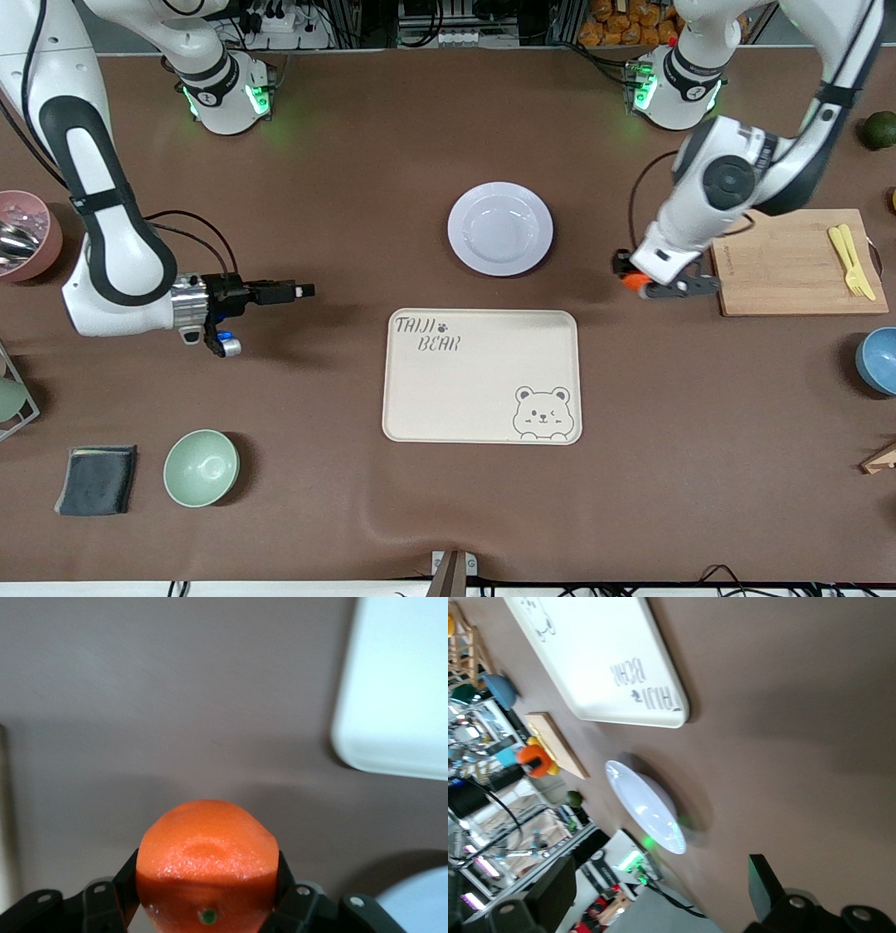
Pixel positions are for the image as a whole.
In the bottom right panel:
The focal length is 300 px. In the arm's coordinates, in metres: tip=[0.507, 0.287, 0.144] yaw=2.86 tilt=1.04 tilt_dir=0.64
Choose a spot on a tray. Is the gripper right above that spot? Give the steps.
Tray: at (589, 644)
Where the gripper would land: (799, 729)
Offset right in the picture ~ -0.300 m
Offset up in the picture ~ -0.047 m, after correcting for the viewing angle (in raw pixels, the point is above the landing spot)
Picture right, in the arm's axes = (cos(yaw), sin(yaw)) = (cos(2.86), sin(2.86)) = (-0.961, 0.278)
Picture up, in the arm's axes = (-sin(yaw), cos(yaw)) = (-0.278, -0.961)
Move = offset right * picture right + offset up * picture up = -0.300 * (-0.961, 0.278) + (-0.047) * (-0.278, -0.961) = (0.301, -0.038) m
Target = tip + move = (0.507, 0.287) + (0.301, -0.038) = (0.808, 0.249) m
Distance to move = sqrt(0.301**2 + (-0.038)**2) = 0.303 m
Lined up (within 0.02 m)? 0.303 >= 0.02, so no
